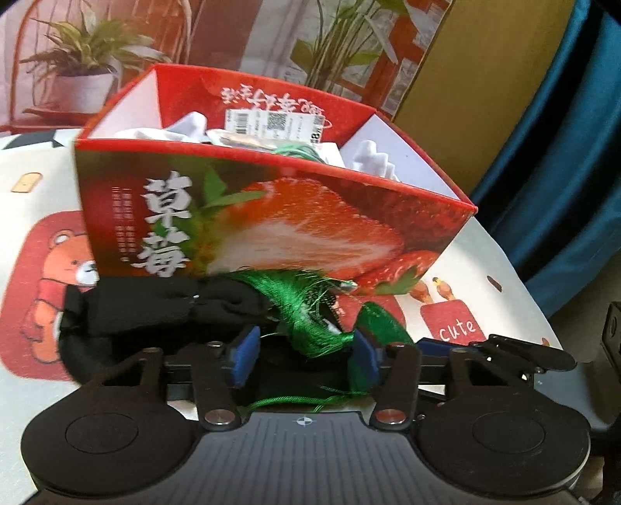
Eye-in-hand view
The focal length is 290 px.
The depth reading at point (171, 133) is 18 centimeters.
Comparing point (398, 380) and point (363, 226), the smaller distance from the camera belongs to point (398, 380).
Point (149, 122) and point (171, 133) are 11 centimeters apart.
